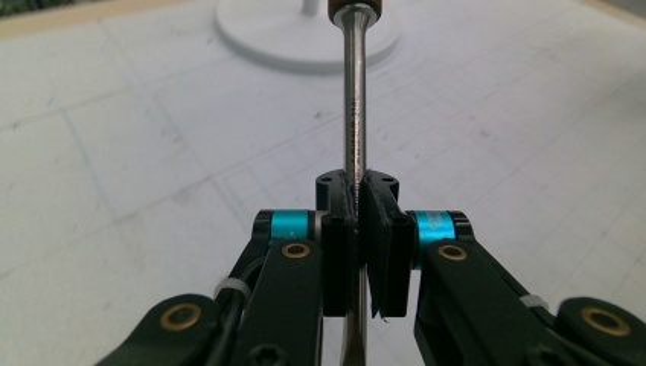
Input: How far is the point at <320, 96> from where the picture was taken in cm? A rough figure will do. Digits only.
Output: 30
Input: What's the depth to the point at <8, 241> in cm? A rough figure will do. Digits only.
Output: 20
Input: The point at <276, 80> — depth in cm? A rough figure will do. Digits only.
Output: 31
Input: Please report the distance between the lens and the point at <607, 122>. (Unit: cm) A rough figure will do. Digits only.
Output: 32
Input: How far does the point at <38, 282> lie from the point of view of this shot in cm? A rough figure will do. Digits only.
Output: 18
